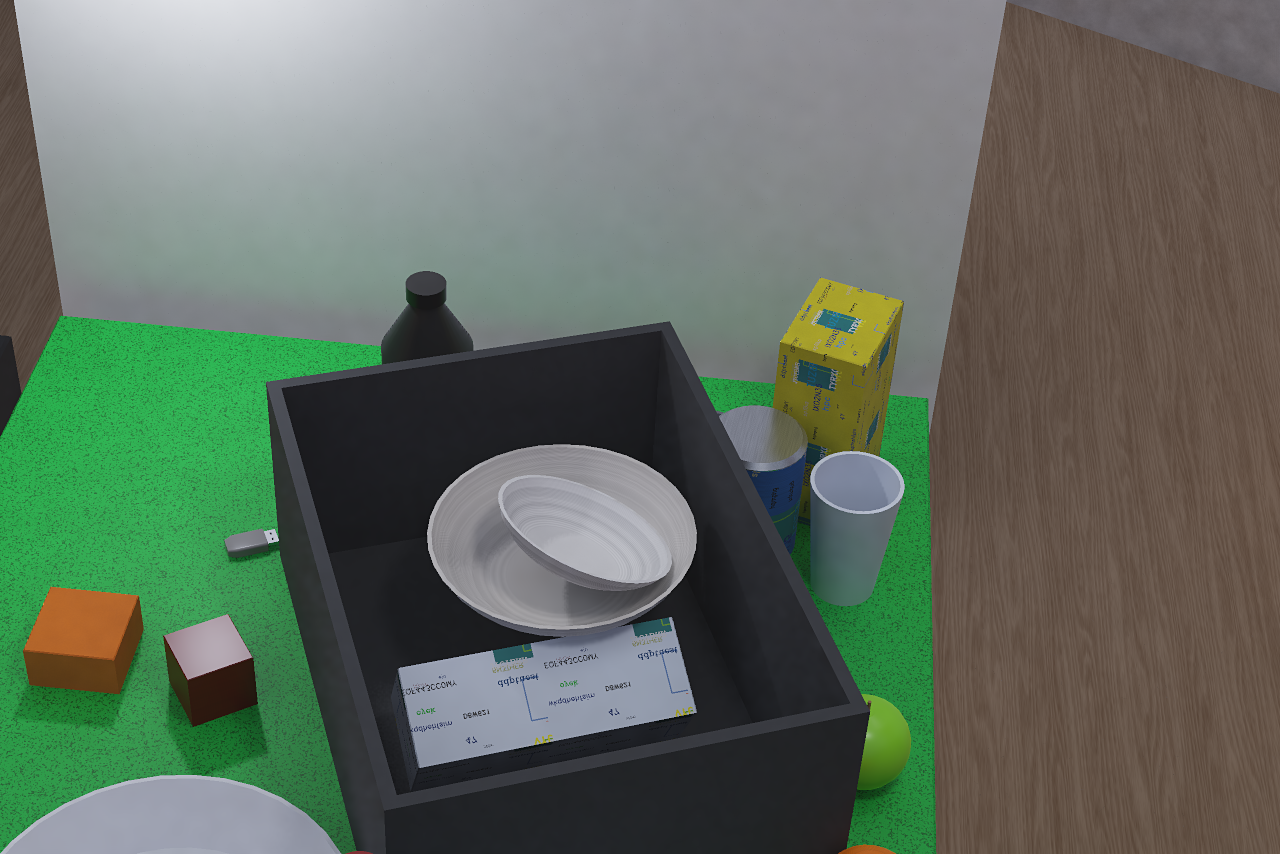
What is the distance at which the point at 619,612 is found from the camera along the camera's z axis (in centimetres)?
148.7

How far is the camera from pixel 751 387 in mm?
1812

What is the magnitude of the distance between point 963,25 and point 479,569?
1.801ft

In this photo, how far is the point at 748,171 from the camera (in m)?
1.724

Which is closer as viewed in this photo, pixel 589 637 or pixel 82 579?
pixel 589 637

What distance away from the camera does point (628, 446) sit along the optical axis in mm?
1652

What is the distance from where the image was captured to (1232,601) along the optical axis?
296.4 centimetres

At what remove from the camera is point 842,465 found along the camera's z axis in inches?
62.90

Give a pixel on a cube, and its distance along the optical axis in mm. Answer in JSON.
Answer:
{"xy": [210, 670], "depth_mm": 1473}

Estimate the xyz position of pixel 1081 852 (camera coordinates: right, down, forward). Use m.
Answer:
(0.537, 0.517, 2.616)

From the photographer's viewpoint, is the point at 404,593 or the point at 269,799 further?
the point at 404,593

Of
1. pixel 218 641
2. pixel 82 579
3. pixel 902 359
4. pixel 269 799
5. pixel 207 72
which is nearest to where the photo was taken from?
pixel 269 799

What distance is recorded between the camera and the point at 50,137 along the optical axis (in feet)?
5.789

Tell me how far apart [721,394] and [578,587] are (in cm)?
34.1

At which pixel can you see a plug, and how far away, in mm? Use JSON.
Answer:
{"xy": [250, 542], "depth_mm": 1626}

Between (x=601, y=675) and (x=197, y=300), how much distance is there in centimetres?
61.3

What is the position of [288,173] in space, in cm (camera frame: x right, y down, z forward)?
(-28.8, -20.8, 176.6)

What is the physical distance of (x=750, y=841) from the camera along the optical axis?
1.356m

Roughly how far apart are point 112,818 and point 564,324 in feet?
2.051
